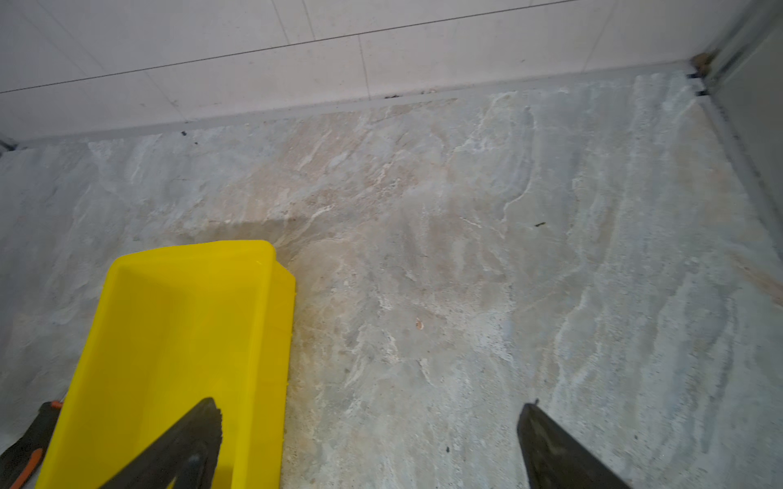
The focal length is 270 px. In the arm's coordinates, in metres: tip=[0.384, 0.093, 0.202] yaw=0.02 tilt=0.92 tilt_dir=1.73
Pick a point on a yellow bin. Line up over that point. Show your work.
Yellow bin: at (189, 338)
Going straight down, the gripper lands at: (412, 399)
Error right in the picture ≈ -0.260 m
Error up in the picture ≈ 0.061 m
Picture right, in the arm's axes = (cos(yaw), sin(yaw)) = (cos(0.02), sin(0.02)) = (1.000, 0.020)
Picture up, in the arm's axes = (-sin(yaw), cos(yaw)) = (-0.020, 1.000)
Move = error right × picture right + error up × picture up = -0.260 × (1.000, 0.020) + 0.061 × (-0.020, 1.000) = (-0.261, 0.056) m
Target = tip + move = (0.384, 0.093) + (-0.261, 0.056) = (0.123, 0.149) m
Length of the move = √((-0.261)² + 0.056²) = 0.267 m
Already lined up (within 0.02 m)? 0.267 ≥ 0.02, so no
